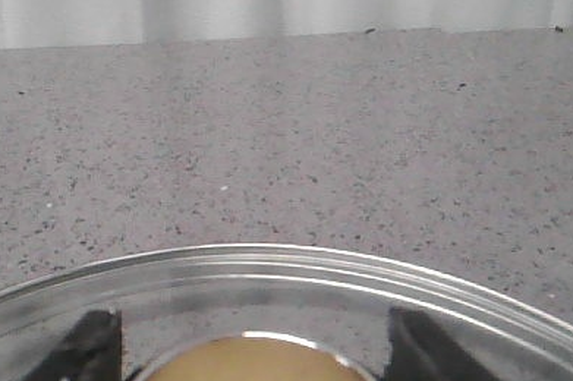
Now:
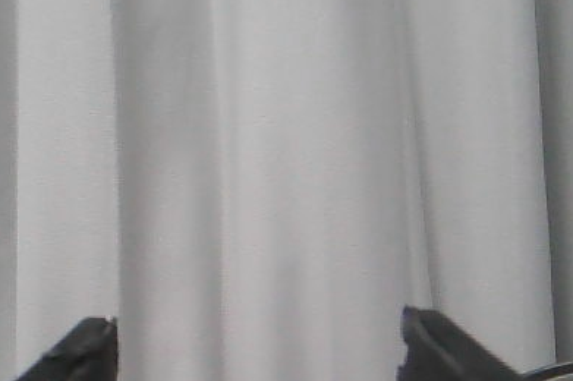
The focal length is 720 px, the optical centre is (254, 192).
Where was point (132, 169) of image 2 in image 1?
out of view
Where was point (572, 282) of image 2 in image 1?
out of view
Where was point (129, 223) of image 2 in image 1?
out of view
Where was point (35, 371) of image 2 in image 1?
on the gripper
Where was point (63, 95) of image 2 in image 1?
out of view
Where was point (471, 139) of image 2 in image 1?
out of view
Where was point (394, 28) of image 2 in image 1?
out of view
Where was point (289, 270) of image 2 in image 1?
out of view
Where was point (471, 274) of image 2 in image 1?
out of view
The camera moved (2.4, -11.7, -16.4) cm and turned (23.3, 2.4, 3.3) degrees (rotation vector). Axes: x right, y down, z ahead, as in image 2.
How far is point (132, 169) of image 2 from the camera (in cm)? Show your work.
Same point in image 1: out of view, so can't triangulate
Depth ~ 64.2 cm
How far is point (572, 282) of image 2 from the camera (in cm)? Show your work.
Same point in image 1: out of view, so can't triangulate
Depth ~ 72.9 cm
